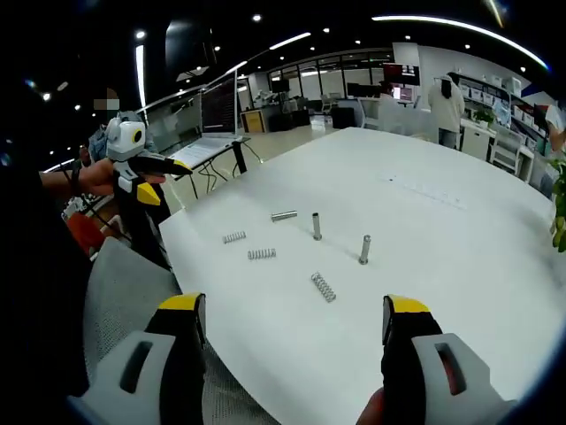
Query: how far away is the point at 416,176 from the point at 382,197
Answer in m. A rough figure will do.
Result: 0.2 meters
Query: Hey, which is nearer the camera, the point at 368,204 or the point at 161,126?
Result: The point at 368,204
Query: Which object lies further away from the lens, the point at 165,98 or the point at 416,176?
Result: The point at 165,98
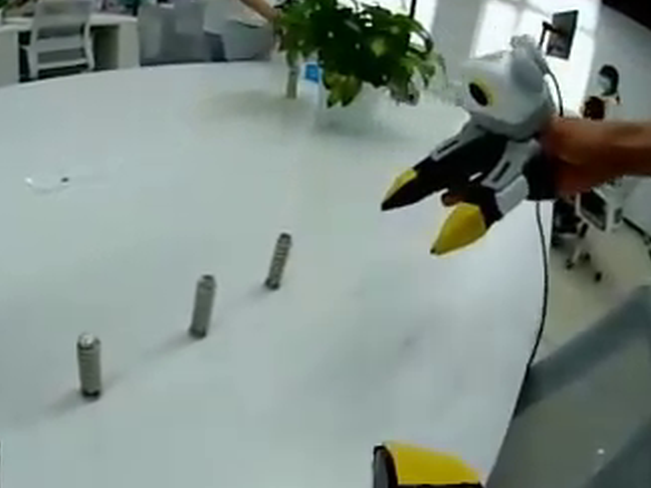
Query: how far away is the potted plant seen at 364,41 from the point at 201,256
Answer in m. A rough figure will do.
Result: 0.6 meters
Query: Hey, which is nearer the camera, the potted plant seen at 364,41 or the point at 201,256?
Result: The point at 201,256
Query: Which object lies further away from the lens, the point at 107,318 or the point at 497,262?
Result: The point at 497,262
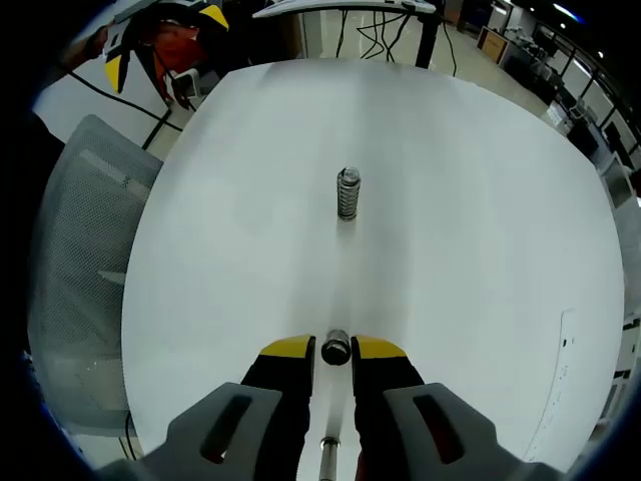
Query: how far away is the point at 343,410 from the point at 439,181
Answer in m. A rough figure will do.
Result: 0.2 meters
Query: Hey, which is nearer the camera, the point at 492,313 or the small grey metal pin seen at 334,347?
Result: The small grey metal pin seen at 334,347
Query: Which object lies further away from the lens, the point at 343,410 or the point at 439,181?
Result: The point at 439,181
